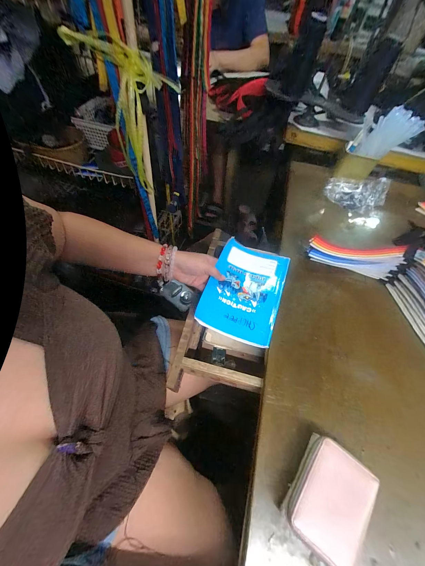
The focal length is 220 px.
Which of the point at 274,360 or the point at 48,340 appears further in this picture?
the point at 274,360

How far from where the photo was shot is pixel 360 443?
12.73 inches

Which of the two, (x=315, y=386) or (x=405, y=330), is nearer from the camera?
(x=315, y=386)

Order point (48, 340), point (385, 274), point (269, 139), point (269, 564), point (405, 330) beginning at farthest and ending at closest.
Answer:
point (269, 139)
point (385, 274)
point (405, 330)
point (269, 564)
point (48, 340)

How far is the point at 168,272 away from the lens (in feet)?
1.281

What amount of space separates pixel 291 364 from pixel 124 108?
1.831ft

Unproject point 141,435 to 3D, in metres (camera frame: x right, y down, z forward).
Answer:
(-0.121, 0.262, 0.369)

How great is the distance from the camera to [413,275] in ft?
1.432

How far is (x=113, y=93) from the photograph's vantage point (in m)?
0.422

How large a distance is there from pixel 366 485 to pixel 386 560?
0.283 ft

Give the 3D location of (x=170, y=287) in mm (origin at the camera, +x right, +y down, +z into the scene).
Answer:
(-194, 20, 1004)

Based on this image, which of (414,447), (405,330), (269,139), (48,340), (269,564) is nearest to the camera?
(48,340)

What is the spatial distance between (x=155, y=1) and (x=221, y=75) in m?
0.658

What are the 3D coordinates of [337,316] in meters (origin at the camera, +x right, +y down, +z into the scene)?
(0.247, 0.067, 0.427)

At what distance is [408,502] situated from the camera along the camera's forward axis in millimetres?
296

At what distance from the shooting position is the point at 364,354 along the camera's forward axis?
1.283 feet

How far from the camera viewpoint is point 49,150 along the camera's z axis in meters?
0.595

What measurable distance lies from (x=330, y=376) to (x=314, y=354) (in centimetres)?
4.2

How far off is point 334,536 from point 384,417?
18.0cm

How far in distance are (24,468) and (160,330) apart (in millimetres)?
355

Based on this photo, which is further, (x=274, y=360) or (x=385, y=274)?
(x=385, y=274)

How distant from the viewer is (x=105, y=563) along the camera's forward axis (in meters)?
0.343

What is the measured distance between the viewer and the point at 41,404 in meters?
0.169
